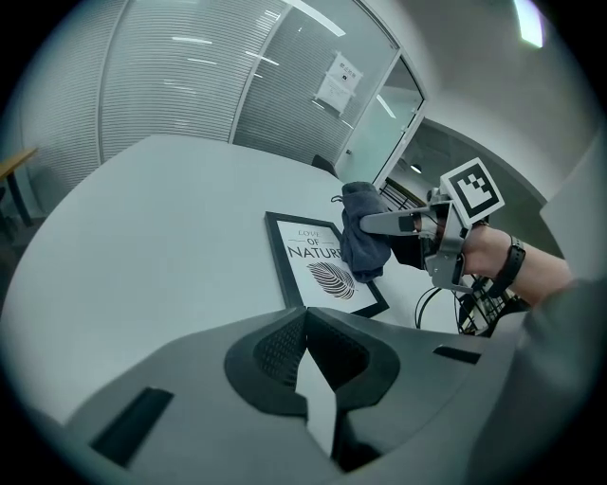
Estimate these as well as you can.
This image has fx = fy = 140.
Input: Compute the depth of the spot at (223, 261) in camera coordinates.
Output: In camera coordinates, the spot at (223, 261) has a depth of 15.6 centimetres.
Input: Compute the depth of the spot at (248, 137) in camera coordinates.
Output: In camera coordinates, the spot at (248, 137) has a depth of 96.1 centimetres.
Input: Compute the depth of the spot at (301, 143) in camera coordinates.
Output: In camera coordinates, the spot at (301, 143) has a depth of 119.9 centimetres.
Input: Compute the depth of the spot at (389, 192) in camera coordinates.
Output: In camera coordinates, the spot at (389, 192) has a depth of 255.6 centimetres.
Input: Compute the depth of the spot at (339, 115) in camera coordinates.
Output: In camera coordinates, the spot at (339, 115) has a depth of 110.9 centimetres.
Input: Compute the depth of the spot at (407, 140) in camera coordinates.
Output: In camera coordinates, the spot at (407, 140) has a depth of 171.7 centimetres.
